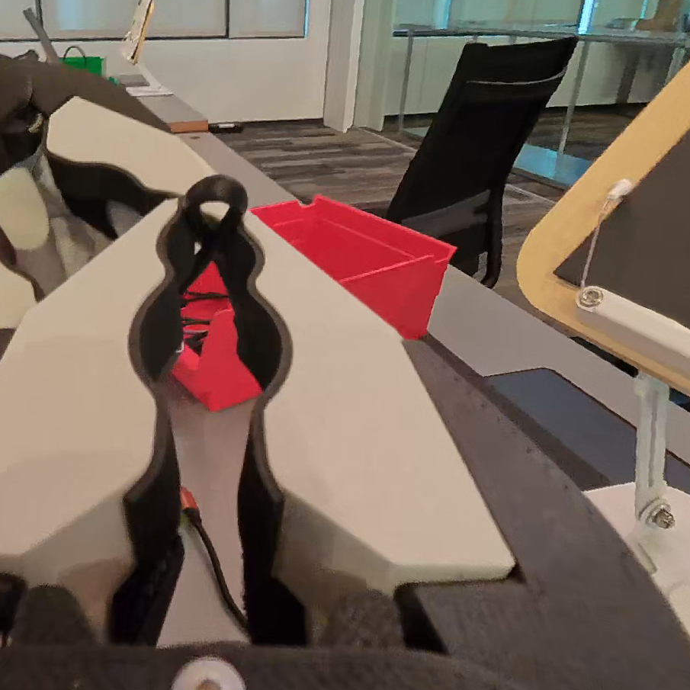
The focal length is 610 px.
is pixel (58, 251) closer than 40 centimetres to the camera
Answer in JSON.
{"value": true}
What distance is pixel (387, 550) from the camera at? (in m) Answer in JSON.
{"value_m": 0.070}
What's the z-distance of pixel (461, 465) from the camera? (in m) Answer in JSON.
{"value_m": 0.082}
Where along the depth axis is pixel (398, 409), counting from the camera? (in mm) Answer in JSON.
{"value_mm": 87}
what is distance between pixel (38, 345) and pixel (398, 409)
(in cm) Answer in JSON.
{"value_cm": 5.2}
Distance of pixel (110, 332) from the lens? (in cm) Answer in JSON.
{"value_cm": 8.9}
